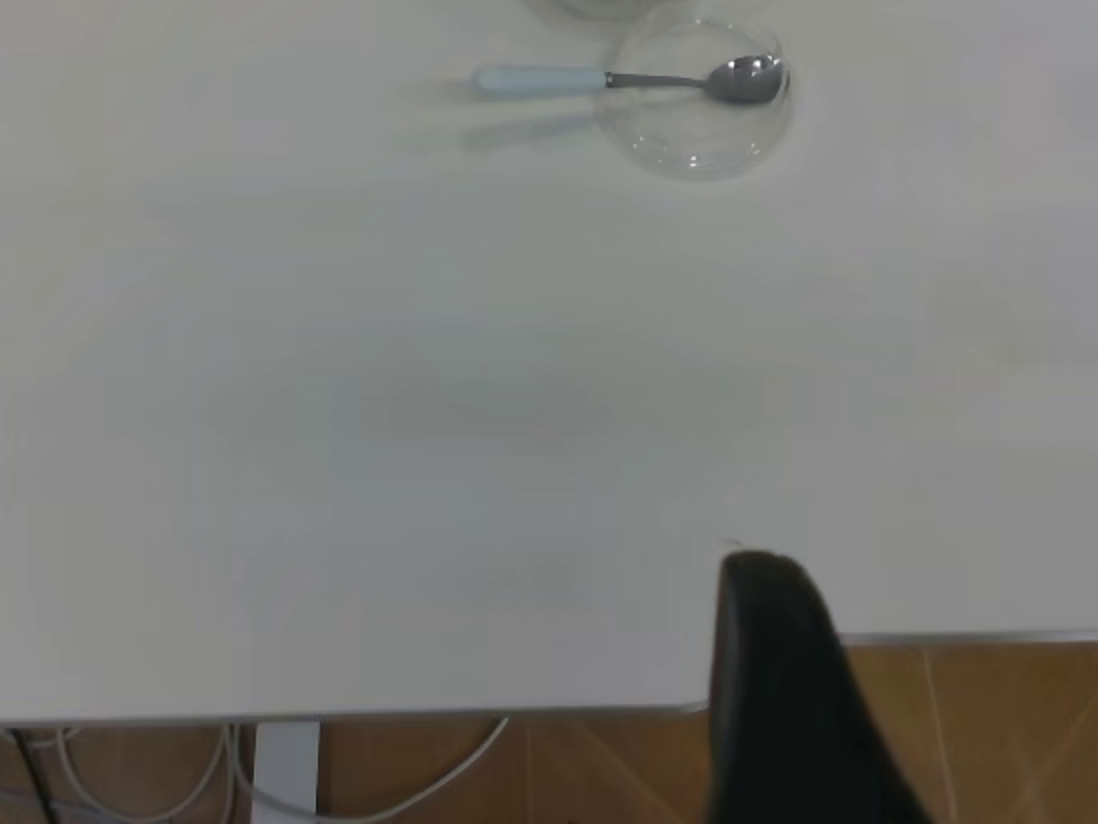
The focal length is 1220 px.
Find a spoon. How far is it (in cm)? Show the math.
Position in the image: (753, 79)
Edges: (483, 91), (783, 78)
Apparent span = √((783 − 483)² + (91 − 78)²) = 300 px
True span ≈ 13.6 cm
Depth = focal length × true span / apparent span = 1220 × 13.6 / 300 = 55.3 cm
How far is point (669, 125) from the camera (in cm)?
55.4
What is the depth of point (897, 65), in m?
0.566
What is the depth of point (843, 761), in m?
0.089
